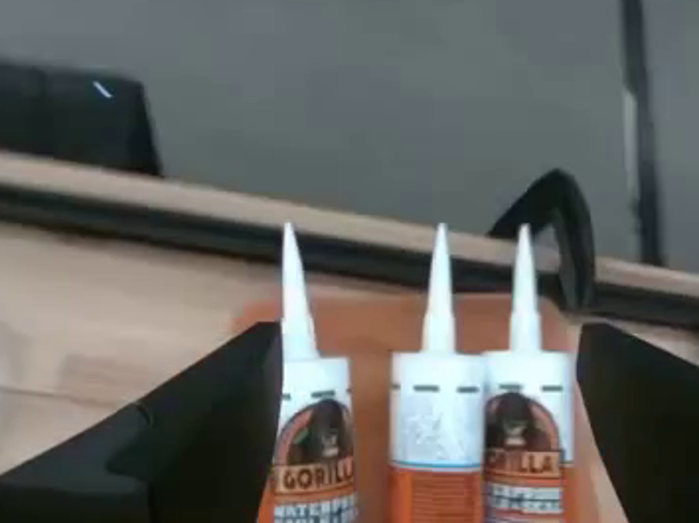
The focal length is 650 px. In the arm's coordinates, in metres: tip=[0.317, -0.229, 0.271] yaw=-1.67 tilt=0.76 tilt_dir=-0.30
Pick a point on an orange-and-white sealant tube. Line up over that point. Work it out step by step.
Orange-and-white sealant tube: pixel (437, 375)
Where the gripper would land: (310, 436)
Offset right in the picture ≈ 0.062 m
Offset up in the picture ≈ 0.029 m
Picture right, in the arm's axes = (cos(yaw), sin(yaw)) = (cos(-1.67), sin(-1.67)) = (-0.099, -0.995)
Picture up, in the arm's axes = (-sin(yaw), cos(yaw)) = (0.995, -0.099)
Move = offset right × picture right + offset up × picture up = 0.062 × (-0.099, -0.995) + 0.029 × (0.995, -0.099) = (0.023, -0.065) m
Goal = tip + move = (0.317, -0.229) + (0.023, -0.065) = (0.340, -0.294) m
Length of the move = √(0.023² + (-0.065)²) = 0.069 m
Lined up already (within 0.02 m)? 0.069 ≥ 0.02, so no
